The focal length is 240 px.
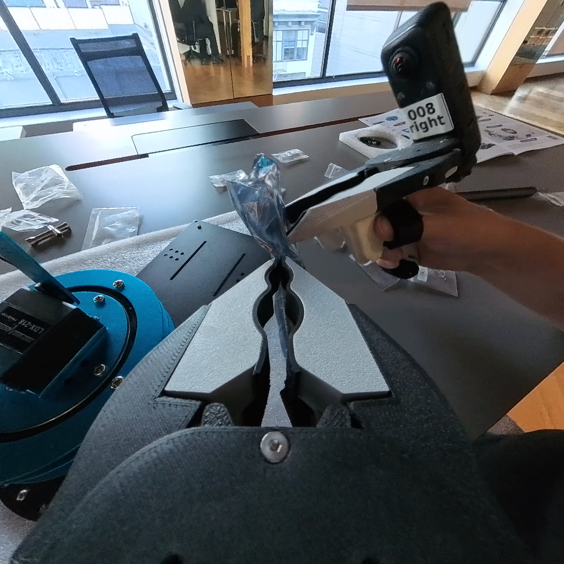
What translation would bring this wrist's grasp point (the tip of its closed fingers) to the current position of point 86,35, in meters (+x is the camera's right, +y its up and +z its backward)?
(-1.864, 2.331, -2.101)

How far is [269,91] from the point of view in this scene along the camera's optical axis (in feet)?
8.895

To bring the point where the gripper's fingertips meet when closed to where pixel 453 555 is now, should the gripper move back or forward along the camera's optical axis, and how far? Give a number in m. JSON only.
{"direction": "back", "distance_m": 0.115}

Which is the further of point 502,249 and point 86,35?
point 86,35

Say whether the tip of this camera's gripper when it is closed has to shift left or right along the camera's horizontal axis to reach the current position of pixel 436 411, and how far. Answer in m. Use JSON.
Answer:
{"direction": "right", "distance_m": 0.040}

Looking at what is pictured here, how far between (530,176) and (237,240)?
1.872 feet

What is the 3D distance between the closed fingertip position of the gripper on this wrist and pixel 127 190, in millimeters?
352

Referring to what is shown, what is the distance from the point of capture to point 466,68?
4.568 metres

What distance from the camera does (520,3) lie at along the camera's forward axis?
12.816 feet

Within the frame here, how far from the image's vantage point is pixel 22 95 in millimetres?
2298

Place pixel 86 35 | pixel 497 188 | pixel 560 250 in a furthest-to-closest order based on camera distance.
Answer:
pixel 86 35, pixel 497 188, pixel 560 250

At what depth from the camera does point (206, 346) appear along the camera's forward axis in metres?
0.078

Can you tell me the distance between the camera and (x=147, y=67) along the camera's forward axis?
1.792m

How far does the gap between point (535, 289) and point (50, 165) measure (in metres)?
0.669

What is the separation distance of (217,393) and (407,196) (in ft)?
0.683

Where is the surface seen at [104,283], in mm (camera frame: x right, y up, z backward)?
(-125, -1, -166)

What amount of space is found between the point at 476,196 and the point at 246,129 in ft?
1.558

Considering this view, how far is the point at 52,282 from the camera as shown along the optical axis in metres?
0.125

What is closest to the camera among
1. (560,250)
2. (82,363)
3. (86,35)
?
(82,363)

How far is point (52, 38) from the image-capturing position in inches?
85.23

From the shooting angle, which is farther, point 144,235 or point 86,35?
point 86,35

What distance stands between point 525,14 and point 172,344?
712.0 cm

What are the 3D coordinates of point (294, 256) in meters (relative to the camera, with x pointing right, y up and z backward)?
(0.008, 0.017, -0.153)

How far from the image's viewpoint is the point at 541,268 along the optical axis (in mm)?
204

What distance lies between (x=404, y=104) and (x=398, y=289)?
177 millimetres

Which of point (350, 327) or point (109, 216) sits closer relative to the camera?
point (350, 327)

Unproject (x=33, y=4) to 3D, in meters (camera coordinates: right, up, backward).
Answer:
(-2.103, 2.343, -1.999)
